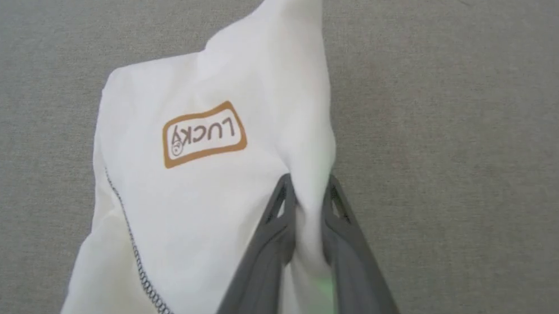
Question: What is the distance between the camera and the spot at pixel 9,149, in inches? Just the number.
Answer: 8.8

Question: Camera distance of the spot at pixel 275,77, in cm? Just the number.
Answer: 10.5

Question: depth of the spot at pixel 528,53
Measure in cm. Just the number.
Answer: 21.0

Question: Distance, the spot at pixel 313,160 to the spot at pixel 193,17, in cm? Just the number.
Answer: 22.4

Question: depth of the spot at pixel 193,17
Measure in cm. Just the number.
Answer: 25.5

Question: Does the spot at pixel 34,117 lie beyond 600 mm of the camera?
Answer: no

